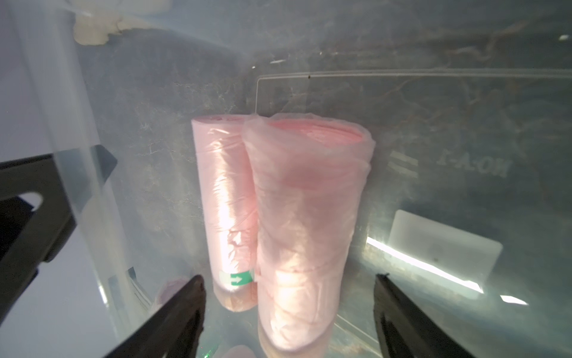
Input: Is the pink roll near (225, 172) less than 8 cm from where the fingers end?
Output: Yes
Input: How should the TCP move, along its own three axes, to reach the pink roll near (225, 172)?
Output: 3.2 cm to the left, 4.3 cm up, 3.0 cm forward
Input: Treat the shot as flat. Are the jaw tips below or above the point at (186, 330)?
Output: Above
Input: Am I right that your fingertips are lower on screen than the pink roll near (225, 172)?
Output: Yes
